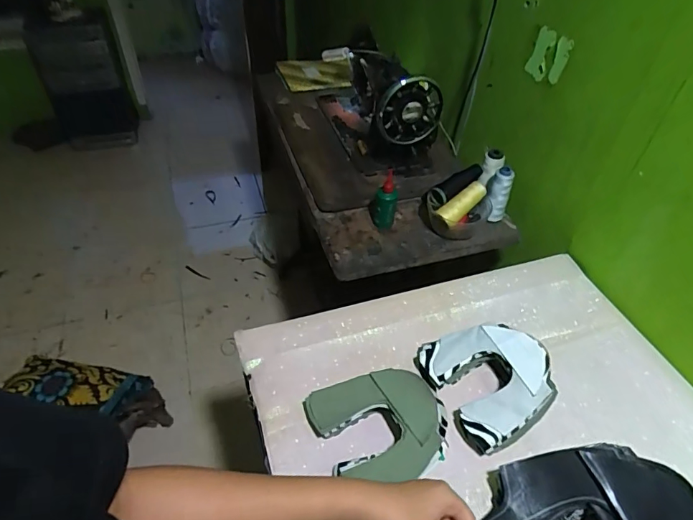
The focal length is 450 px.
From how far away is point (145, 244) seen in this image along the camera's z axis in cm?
186.8

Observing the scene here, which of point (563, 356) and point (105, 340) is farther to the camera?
point (105, 340)

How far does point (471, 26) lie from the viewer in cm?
102.4

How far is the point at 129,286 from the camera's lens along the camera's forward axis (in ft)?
5.60

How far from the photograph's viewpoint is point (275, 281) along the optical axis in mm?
1767

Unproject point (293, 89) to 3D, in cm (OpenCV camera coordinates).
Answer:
(-14.9, -47.4, 125.8)

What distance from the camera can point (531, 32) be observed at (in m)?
0.82

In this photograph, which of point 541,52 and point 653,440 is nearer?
point 653,440

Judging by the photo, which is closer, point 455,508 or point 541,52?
point 455,508

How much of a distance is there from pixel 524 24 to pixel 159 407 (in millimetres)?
1218

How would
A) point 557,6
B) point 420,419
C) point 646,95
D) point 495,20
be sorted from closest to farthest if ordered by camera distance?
point 420,419
point 646,95
point 557,6
point 495,20

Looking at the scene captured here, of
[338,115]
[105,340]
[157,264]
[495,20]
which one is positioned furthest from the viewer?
[157,264]

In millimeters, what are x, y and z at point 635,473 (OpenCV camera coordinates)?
(302, 223, 472)

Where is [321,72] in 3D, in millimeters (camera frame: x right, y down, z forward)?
(-74, -558, 1349)

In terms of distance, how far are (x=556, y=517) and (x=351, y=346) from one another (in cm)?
33.1

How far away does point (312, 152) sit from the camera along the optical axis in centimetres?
103.8

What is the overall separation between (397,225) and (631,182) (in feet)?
1.34

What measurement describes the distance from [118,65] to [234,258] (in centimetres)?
111.7

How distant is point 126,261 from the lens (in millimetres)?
1779

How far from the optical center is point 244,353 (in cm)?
66.4

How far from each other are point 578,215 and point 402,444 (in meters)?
0.53

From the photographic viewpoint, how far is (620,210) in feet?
2.35

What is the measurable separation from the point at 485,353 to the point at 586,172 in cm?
39.1
